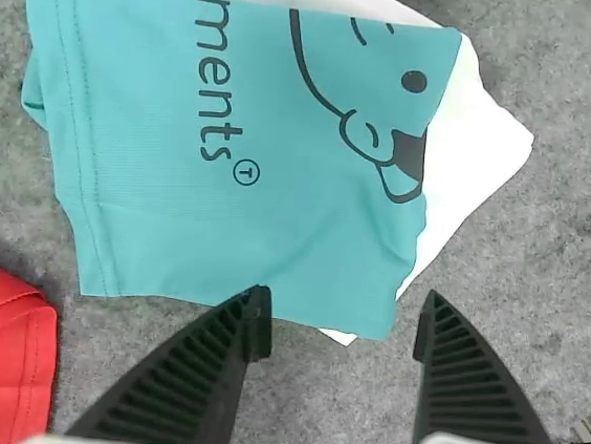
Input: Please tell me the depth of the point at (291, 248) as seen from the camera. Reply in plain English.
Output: The z-distance from the camera to the point at (291, 248) is 8 inches.
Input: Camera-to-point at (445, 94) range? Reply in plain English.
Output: By my estimate, the point at (445, 94) is 8 inches from the camera.
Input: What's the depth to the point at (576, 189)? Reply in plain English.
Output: Along the camera's viewing axis, the point at (576, 189) is 10 inches out.
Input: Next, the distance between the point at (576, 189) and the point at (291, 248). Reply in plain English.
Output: The vector from the point at (576, 189) to the point at (291, 248) has a length of 6 inches.
